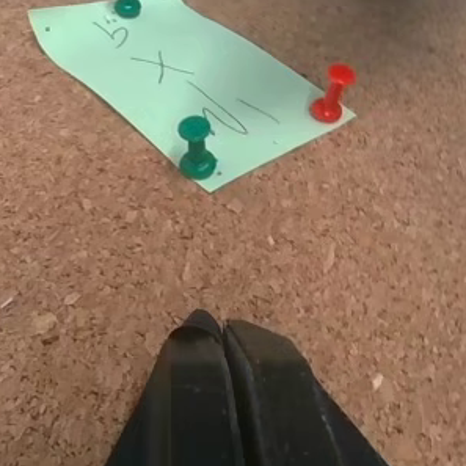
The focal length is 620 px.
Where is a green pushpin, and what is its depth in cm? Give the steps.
Location: (196, 165)
Edges: (195, 116), (198, 179)
Apparent size = sqrt((198 - 195)^2 + (179 - 116)^2) = 63 px
Physical size: about 1.4 cm
Depth = focal length * physical size / apparent size = 620 * 1.4 / 63 = 13.8 cm
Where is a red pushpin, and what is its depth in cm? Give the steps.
Location: (325, 109)
Edges: (321, 120), (346, 66)
Apparent size = sqrt((346 - 321)^2 + (120 - 66)^2) = 60 px
Physical size: about 1.4 cm
Depth = focal length * physical size / apparent size = 620 * 1.4 / 60 = 14.5 cm
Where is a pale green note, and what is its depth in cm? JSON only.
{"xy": [165, 66], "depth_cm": 16.0}
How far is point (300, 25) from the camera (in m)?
0.180
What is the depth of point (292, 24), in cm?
18.1
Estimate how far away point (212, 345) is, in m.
0.093
